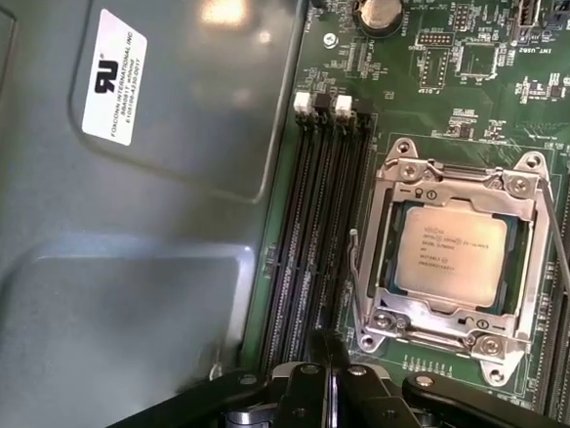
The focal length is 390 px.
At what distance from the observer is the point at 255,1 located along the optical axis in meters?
0.162

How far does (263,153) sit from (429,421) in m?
0.136

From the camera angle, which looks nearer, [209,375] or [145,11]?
[145,11]

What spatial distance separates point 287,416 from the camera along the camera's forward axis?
8.3 centimetres

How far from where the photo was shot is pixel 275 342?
19.2cm

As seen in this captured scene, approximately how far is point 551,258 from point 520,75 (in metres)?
0.082

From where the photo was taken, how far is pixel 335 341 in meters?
0.141

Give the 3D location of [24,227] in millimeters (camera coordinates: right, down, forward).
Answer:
(-56, 3, 84)

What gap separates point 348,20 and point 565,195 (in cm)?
13.2

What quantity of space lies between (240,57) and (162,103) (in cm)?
5.3

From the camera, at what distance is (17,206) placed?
82mm

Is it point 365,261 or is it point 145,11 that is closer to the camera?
point 145,11

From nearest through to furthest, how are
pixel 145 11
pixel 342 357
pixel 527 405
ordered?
pixel 145 11
pixel 342 357
pixel 527 405

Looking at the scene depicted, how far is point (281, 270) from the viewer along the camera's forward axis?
19.5 cm

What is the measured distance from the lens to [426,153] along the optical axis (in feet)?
0.588

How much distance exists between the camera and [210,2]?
0.132 m

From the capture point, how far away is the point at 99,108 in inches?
3.81

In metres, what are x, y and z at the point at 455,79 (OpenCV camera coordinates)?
(0.080, -0.063, 0.179)

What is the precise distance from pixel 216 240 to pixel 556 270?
0.144 metres

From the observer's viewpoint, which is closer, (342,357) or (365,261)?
(342,357)

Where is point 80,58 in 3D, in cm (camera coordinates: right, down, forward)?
(-4.7, -3.6, 9.0)

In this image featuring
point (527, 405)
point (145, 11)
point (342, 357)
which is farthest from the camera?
point (527, 405)

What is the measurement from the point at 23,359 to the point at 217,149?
0.092m
